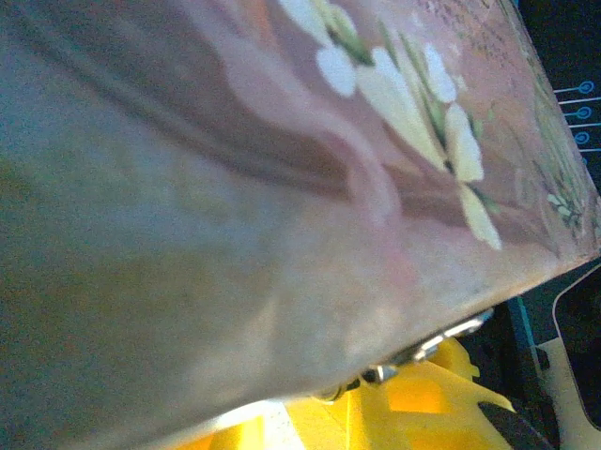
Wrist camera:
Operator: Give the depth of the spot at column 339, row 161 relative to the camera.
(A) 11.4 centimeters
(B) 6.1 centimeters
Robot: B
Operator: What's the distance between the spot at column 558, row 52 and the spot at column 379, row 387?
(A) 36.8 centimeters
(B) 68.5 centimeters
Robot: B
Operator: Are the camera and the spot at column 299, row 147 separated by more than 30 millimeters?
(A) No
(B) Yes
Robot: B
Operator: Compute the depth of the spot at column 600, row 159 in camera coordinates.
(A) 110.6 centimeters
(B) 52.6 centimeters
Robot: B
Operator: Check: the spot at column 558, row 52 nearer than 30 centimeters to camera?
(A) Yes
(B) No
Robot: B
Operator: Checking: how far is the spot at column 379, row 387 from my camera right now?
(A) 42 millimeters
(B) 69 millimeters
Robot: B
